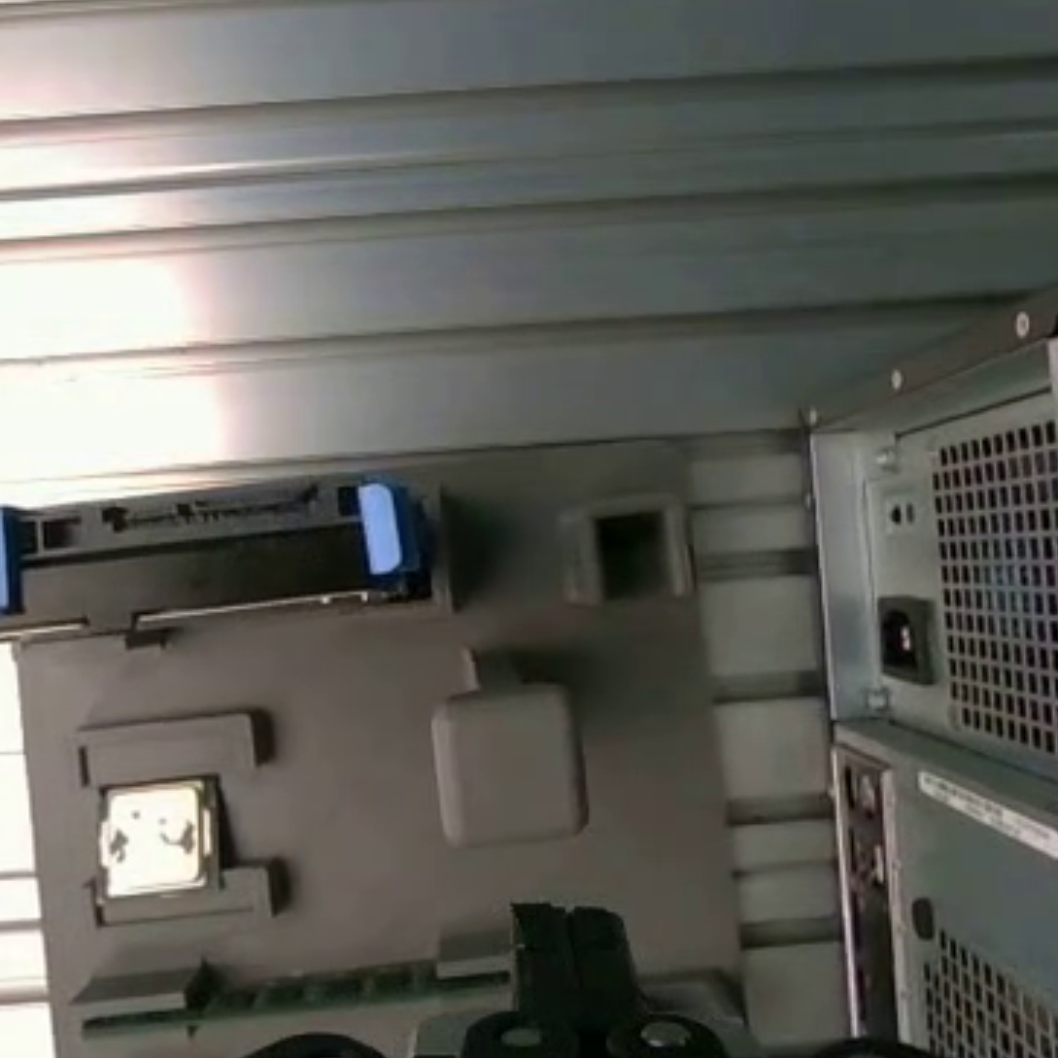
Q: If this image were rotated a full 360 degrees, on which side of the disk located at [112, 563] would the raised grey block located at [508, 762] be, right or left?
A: Right.
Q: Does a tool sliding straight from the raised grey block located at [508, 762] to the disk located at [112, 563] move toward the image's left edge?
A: Yes.
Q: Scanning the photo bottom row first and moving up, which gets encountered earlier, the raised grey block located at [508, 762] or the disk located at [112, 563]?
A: The raised grey block.
